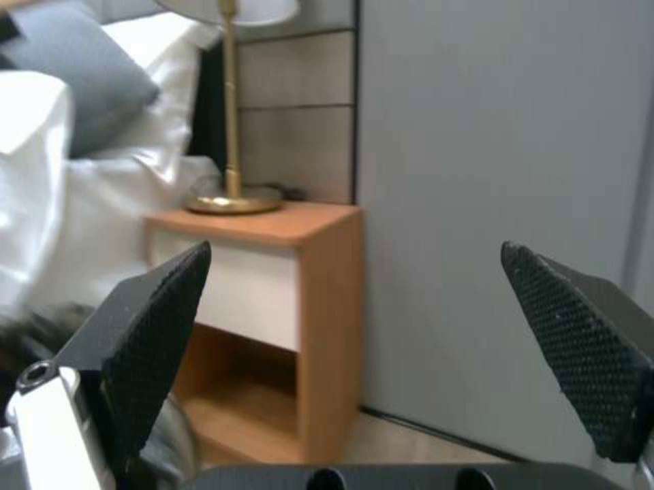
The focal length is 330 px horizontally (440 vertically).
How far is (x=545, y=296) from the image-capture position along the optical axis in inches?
3.81

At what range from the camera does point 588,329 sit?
0.081 metres

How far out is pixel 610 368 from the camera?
75 millimetres

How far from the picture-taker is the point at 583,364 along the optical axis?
0.273ft

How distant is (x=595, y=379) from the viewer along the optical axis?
0.080 metres

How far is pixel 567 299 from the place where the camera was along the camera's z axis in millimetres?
87

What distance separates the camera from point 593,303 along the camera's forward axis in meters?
0.081

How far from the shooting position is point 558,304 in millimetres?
91
